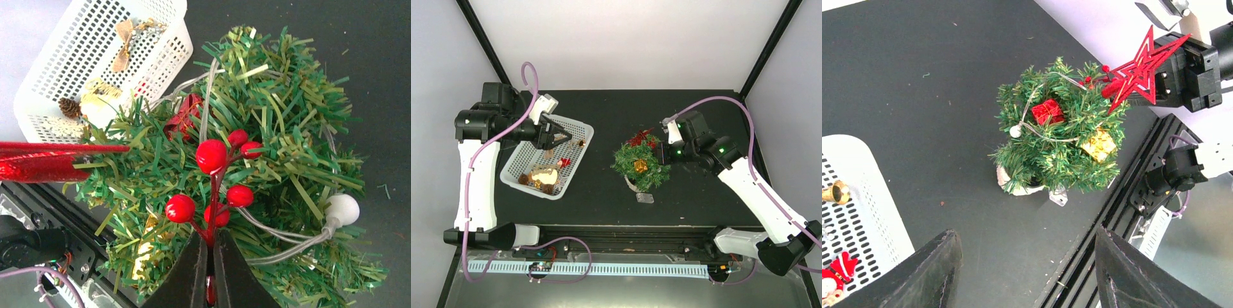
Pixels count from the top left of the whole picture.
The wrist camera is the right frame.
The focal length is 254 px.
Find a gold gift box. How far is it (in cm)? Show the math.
Location: (1100, 144)
Endpoints: (1090, 155), (1110, 135)
Apparent size = √((1110 - 1090)² + (155 - 135)²) = 28 px
Real size ≈ 3.4 cm
Distance = focal length · real size / apparent size = 254 · 3.4 / 28 = 30.8 cm
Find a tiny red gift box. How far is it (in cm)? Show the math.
Location: (1046, 113)
Endpoints: (1035, 120), (1060, 108)
Apparent size = √((1060 - 1035)² + (120 - 108)²) = 28 px
Real size ≈ 3.5 cm
Distance = focal length · real size / apparent size = 254 · 3.5 / 28 = 31.8 cm
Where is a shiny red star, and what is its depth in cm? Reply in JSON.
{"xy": [1135, 70], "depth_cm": 22.8}
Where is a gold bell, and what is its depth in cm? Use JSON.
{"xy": [836, 191], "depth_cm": 37.1}
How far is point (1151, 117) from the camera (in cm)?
77.8
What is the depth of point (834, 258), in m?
0.355
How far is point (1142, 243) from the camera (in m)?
0.565
